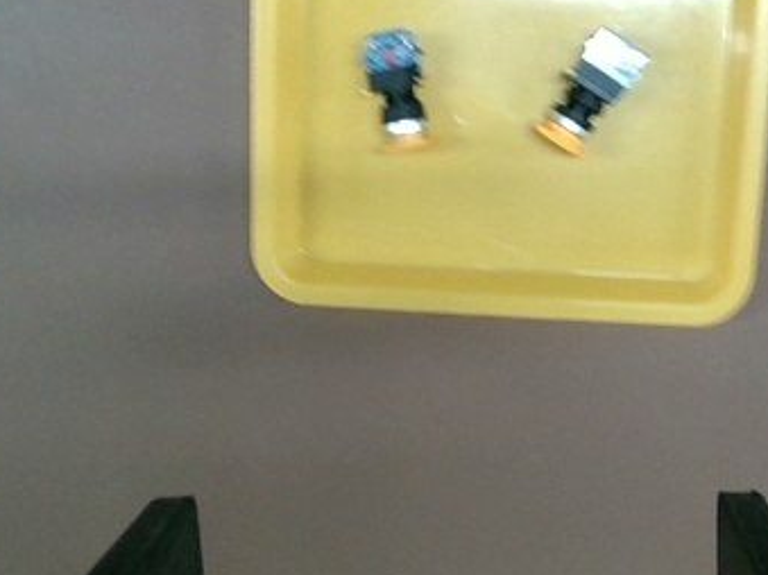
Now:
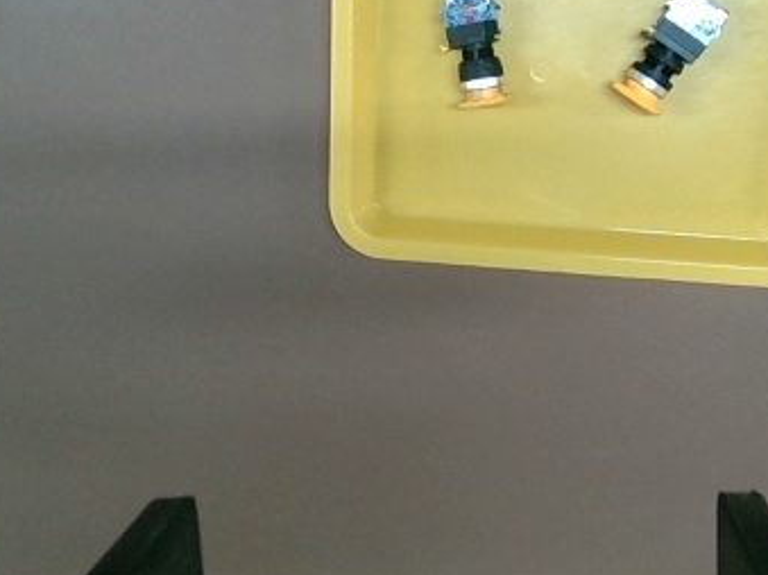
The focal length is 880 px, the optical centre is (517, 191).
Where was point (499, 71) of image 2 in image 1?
[421, 114]
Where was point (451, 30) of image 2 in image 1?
[373, 75]
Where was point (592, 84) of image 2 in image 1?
[515, 126]
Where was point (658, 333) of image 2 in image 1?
[588, 374]
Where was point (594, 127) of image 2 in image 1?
[519, 169]
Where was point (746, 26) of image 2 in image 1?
[665, 67]
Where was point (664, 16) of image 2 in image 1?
[584, 58]
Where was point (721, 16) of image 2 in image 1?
[640, 59]
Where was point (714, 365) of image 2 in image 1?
[645, 405]
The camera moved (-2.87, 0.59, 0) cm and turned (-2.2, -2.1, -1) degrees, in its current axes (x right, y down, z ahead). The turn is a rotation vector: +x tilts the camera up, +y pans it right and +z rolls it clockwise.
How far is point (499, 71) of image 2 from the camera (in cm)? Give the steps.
Match in image 1: (421, 114)
Lens distortion: small
Without the rotation = (421, 114) rotated by (2.2, 2.1, 1) degrees = (455, 79)
Parallax in x = 455 − 499 = -44 px
Pixels from centre = 455 − 517 = -62 px
Depth = (focal length × move right − pixels from centre × move ahead) / parallax = (880 × (-2.87) − (-62) × 0) / (-44) = (-2525.6 − 0) / (-44) = -2525.6 / (-44) = 57.4 cm
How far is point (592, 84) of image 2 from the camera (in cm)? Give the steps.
Match in image 1: (515, 126)
Lens distortion: small
Without the rotation = (515, 126) rotated by (2.2, 2.1, 1) degrees = (549, 92)
Parallax in x = 549 − 592 = -43 px
Pixels from centre = 549 − 517 = 32 px
Depth = (focal length × move right − pixels from centre × move ahead) / parallax = (880 × (-2.87) − 32 × 0) / (-43) = (-2525.6 − 0) / (-43) = -2525.6 / (-43) = 58.7 cm
